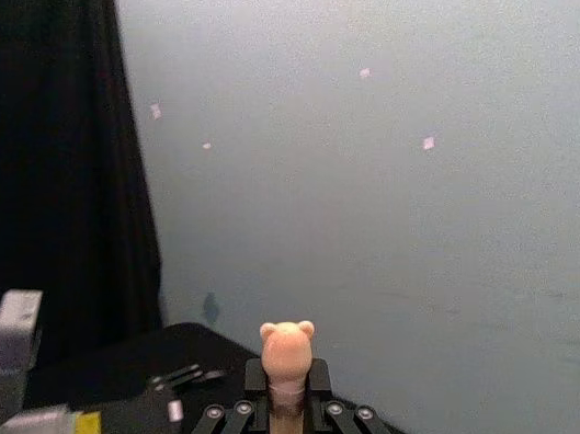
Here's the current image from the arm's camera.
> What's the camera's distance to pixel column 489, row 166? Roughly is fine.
Roughly 0.43 metres
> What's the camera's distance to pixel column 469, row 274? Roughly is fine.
Roughly 0.46 metres
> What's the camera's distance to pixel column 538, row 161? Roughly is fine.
Roughly 0.39 metres
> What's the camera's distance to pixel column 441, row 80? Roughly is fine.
Roughly 0.45 metres
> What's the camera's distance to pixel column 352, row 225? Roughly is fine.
Roughly 0.56 metres
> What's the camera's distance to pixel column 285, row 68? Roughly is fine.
Roughly 0.60 metres
